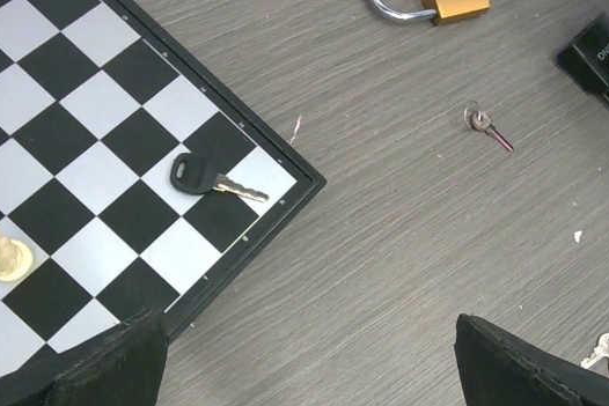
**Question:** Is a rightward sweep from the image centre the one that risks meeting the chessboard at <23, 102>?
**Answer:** no

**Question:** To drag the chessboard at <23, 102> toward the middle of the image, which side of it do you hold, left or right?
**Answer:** right

